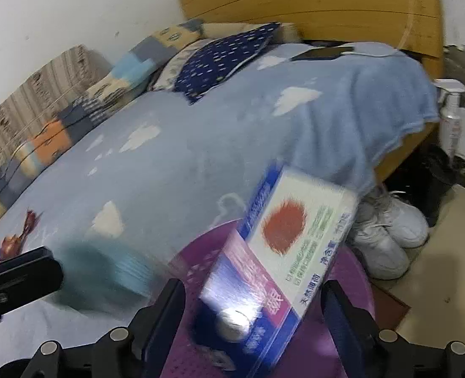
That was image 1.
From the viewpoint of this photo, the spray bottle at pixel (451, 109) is 43 centimeters away.
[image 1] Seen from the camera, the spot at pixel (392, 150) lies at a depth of 39 centimeters.
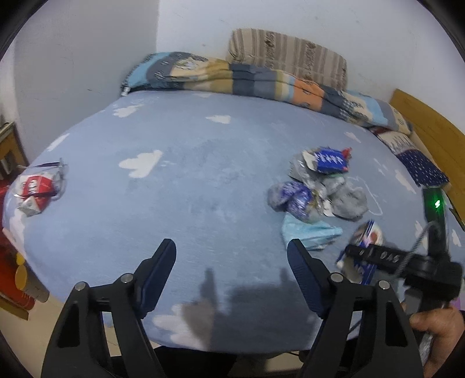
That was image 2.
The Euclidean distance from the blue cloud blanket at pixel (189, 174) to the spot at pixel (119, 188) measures 13 centimeters.
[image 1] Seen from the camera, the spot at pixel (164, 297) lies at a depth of 10 centimeters.
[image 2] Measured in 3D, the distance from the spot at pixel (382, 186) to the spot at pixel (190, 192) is 51 centimeters.
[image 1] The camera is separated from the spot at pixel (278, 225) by 11 centimeters.
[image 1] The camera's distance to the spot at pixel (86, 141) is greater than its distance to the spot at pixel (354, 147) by 53 centimeters.
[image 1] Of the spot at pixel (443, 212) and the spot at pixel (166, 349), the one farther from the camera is the spot at pixel (443, 212).
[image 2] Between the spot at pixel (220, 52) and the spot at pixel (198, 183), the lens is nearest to the spot at pixel (198, 183).
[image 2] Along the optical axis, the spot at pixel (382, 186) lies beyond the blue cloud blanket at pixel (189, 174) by 7 centimeters.
